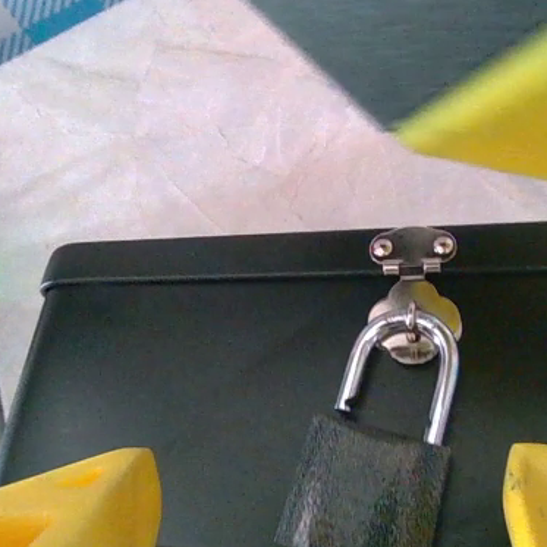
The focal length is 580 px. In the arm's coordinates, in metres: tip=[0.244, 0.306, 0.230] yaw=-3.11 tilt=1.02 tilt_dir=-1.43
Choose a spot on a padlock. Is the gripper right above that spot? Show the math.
Padlock: pixel (367, 493)
Where the gripper would land: (357, 509)
Offset right in the image: about 0.002 m
Offset up in the image: about 0.004 m
Image right, in the arm's axes = (cos(yaw), sin(yaw)) = (cos(-3.11), sin(-3.11)) = (-1.000, -0.032)
Image up, in the arm's axes = (-sin(yaw), cos(yaw)) = (0.032, -1.000)
Move = offset right * image right + offset up * image up = 0.002 * (-1.000, -0.032) + 0.004 * (0.032, -1.000) = (-0.002, -0.004) m
Goal = tip + move = (0.244, 0.306) + (-0.002, -0.004) = (0.242, 0.302) m
Length of the move = sqrt((-0.002)^2 + (-0.004)^2) = 0.004 m
Lined up (within 0.02 m)? 0.004 < 0.02, so yes
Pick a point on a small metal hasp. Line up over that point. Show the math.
Small metal hasp: pixel (412, 251)
Where the gripper would land: (357, 509)
Offset right in the image: about 0.017 m
Offset up in the image: about 0.062 m
Image right, in the arm's axes = (cos(yaw), sin(yaw)) = (cos(-3.11), sin(-3.11)) = (-1.000, -0.032)
Image up, in the arm's axes = (-sin(yaw), cos(yaw)) = (0.032, -1.000)
Move = offset right * image right + offset up * image up = 0.017 * (-1.000, -0.032) + 0.062 * (0.032, -1.000) = (-0.015, -0.063) m
Goal = tip + move = (0.244, 0.306) + (-0.015, -0.063) = (0.229, 0.243) m
Length of the move = sqrt((-0.015)^2 + (-0.063)^2) = 0.065 m
Already lined up (within 0.02 m)? 0.065 >= 0.02, so no
